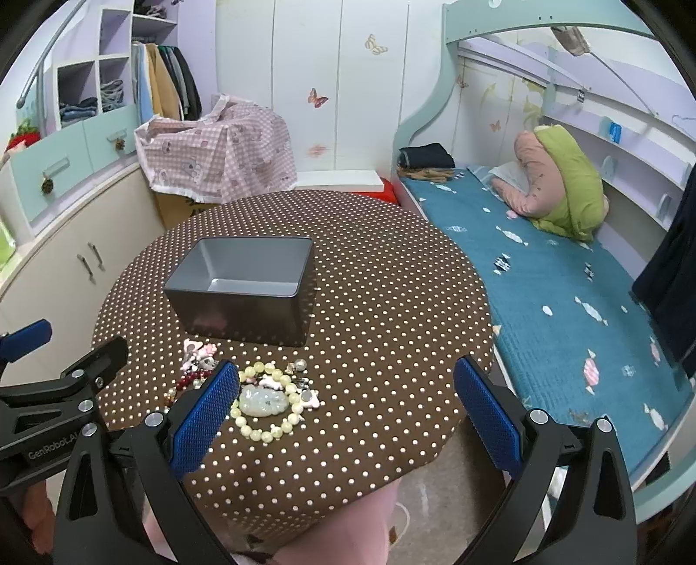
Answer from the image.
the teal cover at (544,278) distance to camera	79.7 centimetres
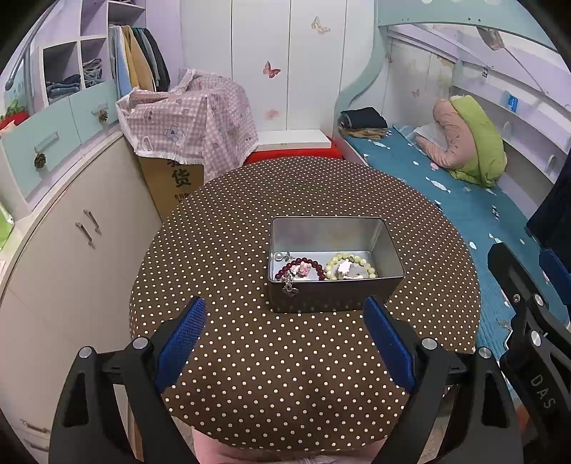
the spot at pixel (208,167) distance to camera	90.2 centimetres
